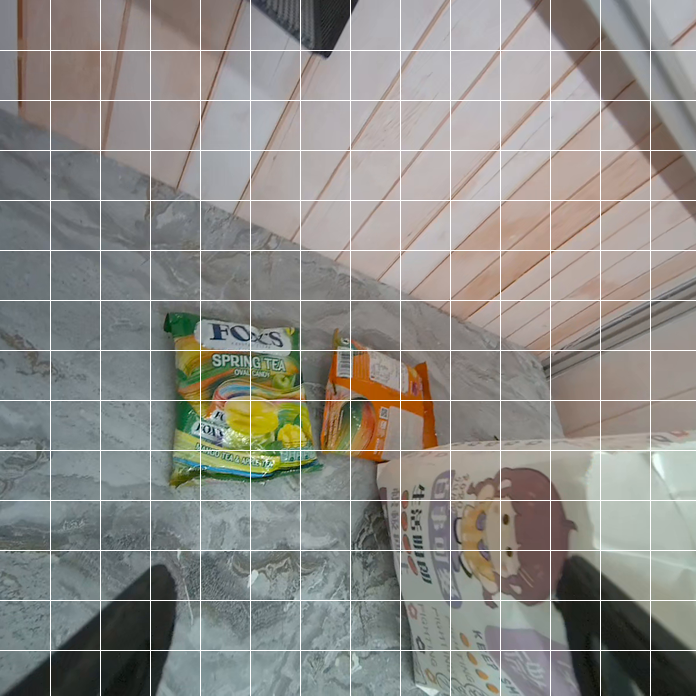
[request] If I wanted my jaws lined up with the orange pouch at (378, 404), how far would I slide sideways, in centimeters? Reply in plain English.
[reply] Should be 1.2 centimeters right.
